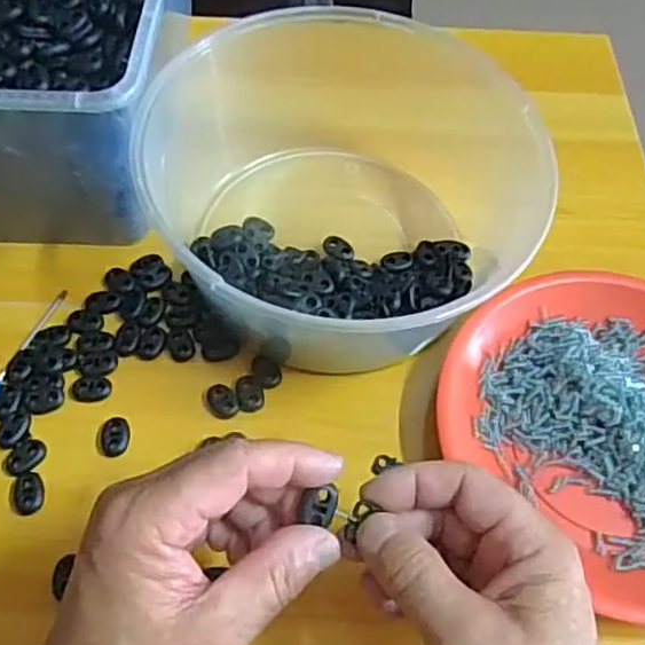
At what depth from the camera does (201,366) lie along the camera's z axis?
1.369 feet

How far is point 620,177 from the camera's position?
0.521 metres

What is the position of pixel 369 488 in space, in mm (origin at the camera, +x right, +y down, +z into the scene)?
(20, 69, 295)

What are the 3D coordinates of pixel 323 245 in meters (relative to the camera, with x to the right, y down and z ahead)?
(0.001, -0.050, 0.454)

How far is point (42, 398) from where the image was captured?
400mm

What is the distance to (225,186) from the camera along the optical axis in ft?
1.538

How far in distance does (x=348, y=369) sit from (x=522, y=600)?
18.4 centimetres

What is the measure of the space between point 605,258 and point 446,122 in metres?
0.147

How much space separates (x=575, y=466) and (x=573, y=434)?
0.057 feet

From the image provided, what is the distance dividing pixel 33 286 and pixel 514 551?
332 mm

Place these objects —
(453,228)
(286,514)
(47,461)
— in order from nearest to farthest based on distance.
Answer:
(286,514) → (47,461) → (453,228)

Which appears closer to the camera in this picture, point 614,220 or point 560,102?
point 614,220

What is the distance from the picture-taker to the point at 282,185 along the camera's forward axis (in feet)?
1.598

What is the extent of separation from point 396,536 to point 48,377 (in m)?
0.230

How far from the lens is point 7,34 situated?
0.407 m

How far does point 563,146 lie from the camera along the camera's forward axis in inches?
21.54

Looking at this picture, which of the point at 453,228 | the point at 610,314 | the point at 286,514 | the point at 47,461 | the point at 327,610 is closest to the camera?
the point at 286,514

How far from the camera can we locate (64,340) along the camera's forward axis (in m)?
0.418

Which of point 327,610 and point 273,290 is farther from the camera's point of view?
point 273,290

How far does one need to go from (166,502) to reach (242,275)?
188mm

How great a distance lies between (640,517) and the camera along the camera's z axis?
373mm

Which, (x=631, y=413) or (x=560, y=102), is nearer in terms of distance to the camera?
(x=631, y=413)

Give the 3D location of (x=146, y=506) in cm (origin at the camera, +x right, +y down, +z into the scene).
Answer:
(-6.2, 6.5, 25.0)
